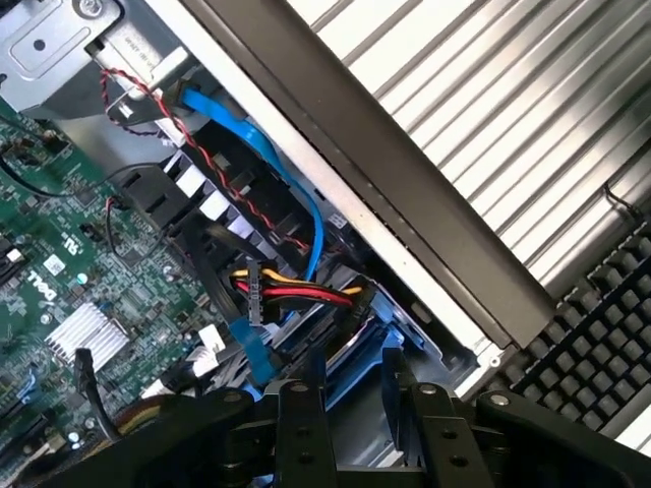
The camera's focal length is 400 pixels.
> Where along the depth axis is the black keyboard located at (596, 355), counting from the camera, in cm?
33.0
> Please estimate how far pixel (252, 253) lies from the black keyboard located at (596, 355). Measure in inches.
11.9
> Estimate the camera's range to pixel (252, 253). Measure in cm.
21.1
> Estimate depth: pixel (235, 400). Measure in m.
0.100
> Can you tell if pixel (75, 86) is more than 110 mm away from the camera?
yes
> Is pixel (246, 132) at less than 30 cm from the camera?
yes
